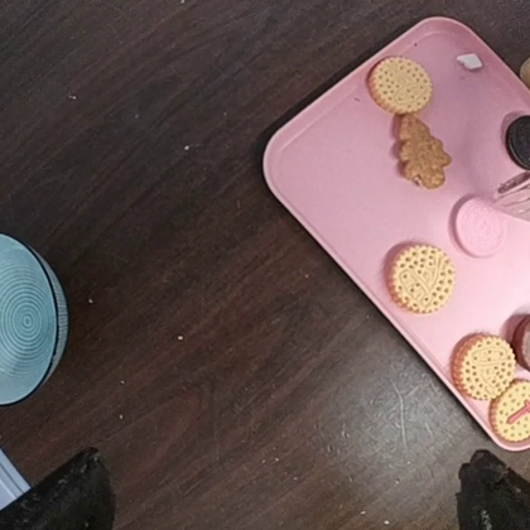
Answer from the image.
Question: Which should be considered farther from the gripper's fingertips, the edge-on pink cookie at [478, 222] or the tan cookie at [423, 271]?
1) the edge-on pink cookie
2) the tan cookie
Answer: 1) the edge-on pink cookie

Question: To reach the edge-on pink cookie at [478, 222], which way would the pink tray at [329, 162] need to slide across the image, right or left?
1) left
2) right
Answer: 2) right

Question: The tan cookie at [423, 271] is the goal: which vertical direction on screen gets the pink tray at [329, 162] there?
1) down
2) up
Answer: 1) down

Question: Moving 0.5 metres along the pointing direction, do the gripper's fingertips undershoot the pink tray at [329, 162]?
1) No
2) Yes
Answer: 1) No

